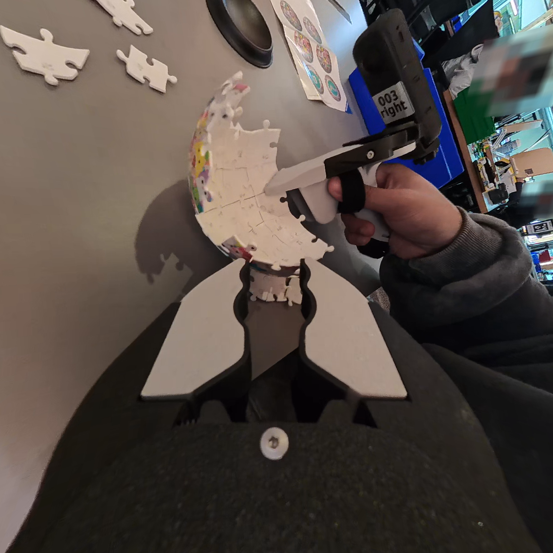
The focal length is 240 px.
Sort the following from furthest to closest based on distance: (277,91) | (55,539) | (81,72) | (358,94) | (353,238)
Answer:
(358,94) → (277,91) → (353,238) → (81,72) → (55,539)

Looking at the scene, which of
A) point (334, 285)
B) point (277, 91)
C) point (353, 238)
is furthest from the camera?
point (277, 91)

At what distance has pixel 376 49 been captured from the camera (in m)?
0.20

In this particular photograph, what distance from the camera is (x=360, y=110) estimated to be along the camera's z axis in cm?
48.5

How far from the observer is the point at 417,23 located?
2.60 metres

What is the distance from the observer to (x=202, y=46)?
0.774 feet

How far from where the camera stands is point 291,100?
0.32 m

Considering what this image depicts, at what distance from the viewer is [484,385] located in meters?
0.20

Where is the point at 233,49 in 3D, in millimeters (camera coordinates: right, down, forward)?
(-48, -250, 266)

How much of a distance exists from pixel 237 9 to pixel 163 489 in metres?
0.40

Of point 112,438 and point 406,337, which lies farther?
point 406,337

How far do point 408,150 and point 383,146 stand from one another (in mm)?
37

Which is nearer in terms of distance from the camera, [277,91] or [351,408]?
[351,408]

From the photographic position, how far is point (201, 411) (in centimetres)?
5.7

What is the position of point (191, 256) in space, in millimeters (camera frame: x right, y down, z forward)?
(-64, -15, 180)

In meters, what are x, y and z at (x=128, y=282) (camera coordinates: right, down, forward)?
(-0.093, 0.004, 0.149)

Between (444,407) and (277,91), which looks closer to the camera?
(444,407)

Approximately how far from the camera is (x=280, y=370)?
8.55 inches

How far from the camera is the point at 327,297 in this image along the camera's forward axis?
95 millimetres

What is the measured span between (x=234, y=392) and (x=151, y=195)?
6.16 inches

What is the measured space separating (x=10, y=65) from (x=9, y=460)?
204mm

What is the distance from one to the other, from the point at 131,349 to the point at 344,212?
20.3 cm
